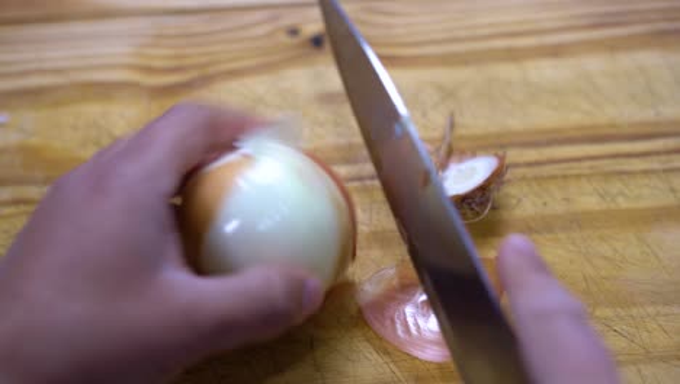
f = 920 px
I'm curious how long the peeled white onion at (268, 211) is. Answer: It measures roughly 8.0 cm.
